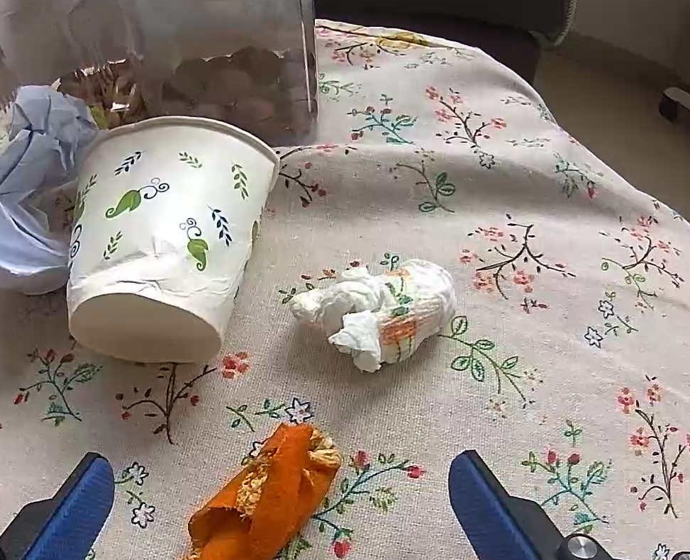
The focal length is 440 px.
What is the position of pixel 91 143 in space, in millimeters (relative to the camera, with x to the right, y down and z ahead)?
(-99, -59, 150)

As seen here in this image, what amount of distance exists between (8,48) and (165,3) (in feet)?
0.283

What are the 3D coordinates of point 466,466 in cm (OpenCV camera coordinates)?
(3.3, 4.7, 10.4)

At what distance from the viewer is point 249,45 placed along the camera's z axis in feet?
0.611

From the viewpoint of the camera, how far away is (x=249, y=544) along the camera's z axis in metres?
0.104

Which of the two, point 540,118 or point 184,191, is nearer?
point 184,191

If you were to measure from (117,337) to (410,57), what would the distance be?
0.259 m

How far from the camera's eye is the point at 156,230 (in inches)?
4.80

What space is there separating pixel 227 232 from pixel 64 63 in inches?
5.66

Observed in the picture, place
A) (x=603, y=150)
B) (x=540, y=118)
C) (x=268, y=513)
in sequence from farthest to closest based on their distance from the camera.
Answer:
(x=603, y=150)
(x=540, y=118)
(x=268, y=513)

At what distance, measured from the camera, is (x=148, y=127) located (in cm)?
14.9

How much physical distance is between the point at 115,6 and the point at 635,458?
0.290m

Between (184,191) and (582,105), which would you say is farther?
(582,105)

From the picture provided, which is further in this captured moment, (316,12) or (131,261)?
(316,12)

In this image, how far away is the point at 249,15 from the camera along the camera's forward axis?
0.563ft

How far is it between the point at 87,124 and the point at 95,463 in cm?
13.7

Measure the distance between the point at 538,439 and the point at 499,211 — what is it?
0.111 metres

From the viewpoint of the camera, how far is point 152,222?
123 millimetres

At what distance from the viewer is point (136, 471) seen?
0.413ft

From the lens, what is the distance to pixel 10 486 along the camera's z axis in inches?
4.52

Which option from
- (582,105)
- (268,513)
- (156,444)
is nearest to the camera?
(268,513)

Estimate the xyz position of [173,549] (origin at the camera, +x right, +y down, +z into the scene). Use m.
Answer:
(-0.053, 0.085, 0.112)

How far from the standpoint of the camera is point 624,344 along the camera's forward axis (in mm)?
164
